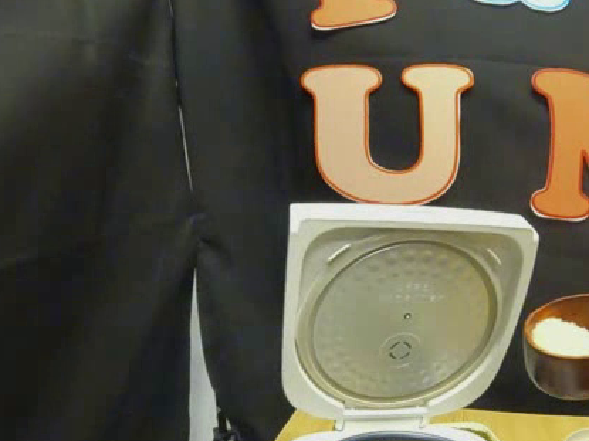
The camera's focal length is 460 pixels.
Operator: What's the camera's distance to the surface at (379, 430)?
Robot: About 45.2 centimeters from the camera.
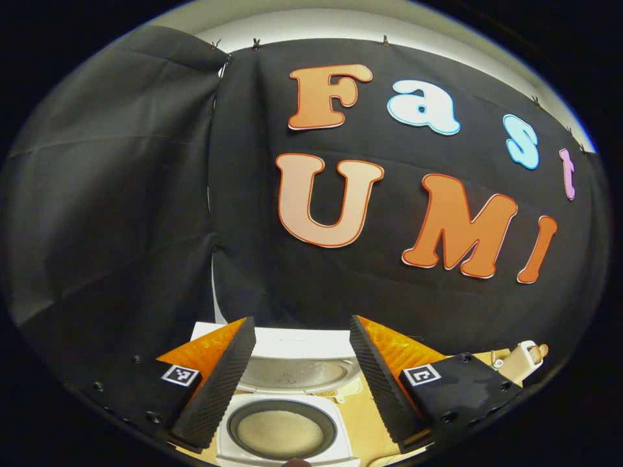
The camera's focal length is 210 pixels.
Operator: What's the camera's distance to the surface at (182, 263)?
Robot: About 66.0 centimeters from the camera.
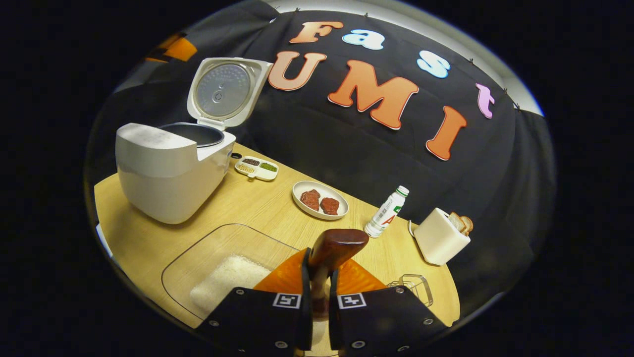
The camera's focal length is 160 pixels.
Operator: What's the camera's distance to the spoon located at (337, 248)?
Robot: About 8.3 centimeters from the camera.
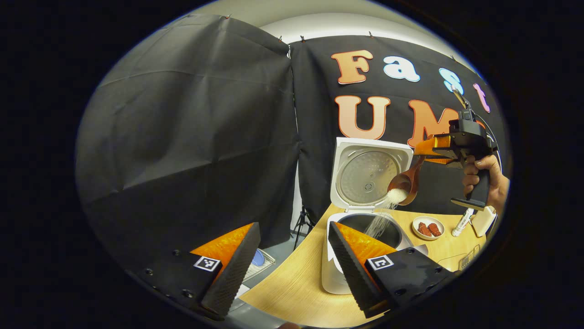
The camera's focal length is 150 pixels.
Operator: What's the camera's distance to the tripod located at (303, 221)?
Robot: About 124.4 centimeters from the camera.
